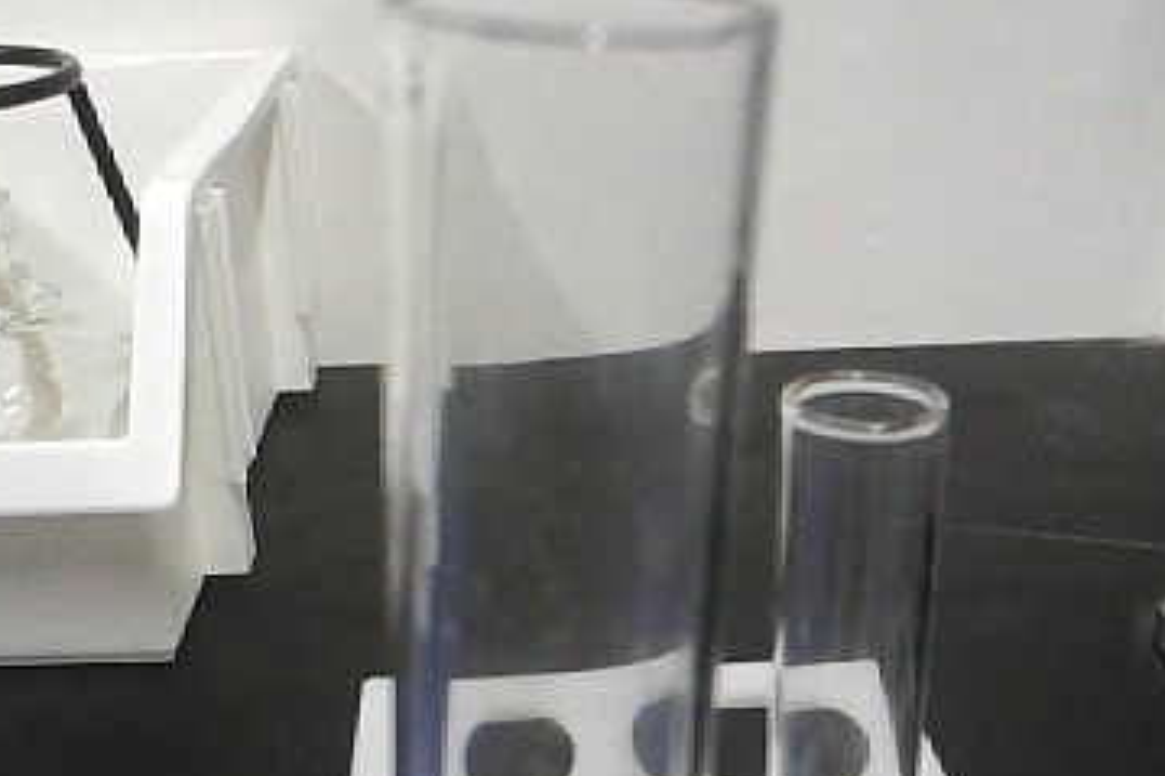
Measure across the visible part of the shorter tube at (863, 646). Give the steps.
Physical size ≈ 1.5 cm
Edges: (777, 640), (926, 651)
Size in pixels = √((926 - 777)² + (651 - 640)²) = 149 px
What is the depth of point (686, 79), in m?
0.088
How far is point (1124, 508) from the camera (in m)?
0.464
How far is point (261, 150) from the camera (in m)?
0.487
